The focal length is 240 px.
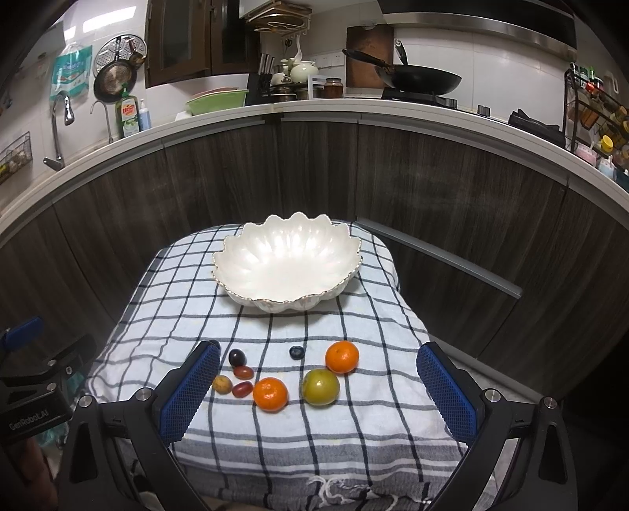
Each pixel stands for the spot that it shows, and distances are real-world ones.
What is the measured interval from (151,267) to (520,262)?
94.6cm

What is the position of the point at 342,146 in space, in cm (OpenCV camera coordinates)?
(7.3, -38.4, 68.3)

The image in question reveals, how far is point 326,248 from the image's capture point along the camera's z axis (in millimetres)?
525

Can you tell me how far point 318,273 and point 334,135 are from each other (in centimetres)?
47.9

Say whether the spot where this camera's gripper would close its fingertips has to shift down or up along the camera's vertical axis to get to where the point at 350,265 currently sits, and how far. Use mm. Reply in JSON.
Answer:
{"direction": "up", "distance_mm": 44}

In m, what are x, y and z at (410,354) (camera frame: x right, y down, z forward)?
(0.134, 0.124, 0.323)

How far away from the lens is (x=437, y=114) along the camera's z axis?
42.6 centimetres

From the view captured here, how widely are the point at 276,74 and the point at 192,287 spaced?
1296mm

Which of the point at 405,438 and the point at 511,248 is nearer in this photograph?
the point at 405,438

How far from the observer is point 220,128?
665 millimetres

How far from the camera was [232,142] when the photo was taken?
727 mm

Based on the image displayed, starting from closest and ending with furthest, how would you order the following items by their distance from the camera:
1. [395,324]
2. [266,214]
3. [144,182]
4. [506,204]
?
1. [395,324]
2. [506,204]
3. [144,182]
4. [266,214]

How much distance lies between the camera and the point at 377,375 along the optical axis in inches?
11.96

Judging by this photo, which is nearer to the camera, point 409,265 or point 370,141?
point 370,141

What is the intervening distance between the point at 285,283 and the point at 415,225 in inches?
16.86

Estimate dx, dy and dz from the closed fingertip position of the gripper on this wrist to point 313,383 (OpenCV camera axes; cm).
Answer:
(-0.8, 9.7, 13.4)

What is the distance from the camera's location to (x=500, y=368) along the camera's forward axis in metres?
0.631

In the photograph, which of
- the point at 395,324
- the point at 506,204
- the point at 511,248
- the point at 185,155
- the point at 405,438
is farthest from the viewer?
the point at 185,155

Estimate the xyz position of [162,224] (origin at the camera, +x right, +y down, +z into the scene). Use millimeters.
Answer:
(-510, -149, 661)

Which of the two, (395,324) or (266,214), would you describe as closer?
(395,324)

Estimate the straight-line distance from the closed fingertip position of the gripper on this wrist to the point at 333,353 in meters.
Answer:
0.194

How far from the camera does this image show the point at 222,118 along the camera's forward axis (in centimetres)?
63.4

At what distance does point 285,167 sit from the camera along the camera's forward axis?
89.8cm

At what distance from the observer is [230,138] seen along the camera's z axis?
71.1 centimetres

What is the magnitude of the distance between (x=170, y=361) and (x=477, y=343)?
2.837 feet

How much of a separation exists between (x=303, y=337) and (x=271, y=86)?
1.397 metres

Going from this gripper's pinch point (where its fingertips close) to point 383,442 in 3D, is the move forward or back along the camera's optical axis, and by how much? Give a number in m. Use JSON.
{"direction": "forward", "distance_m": 0.090}
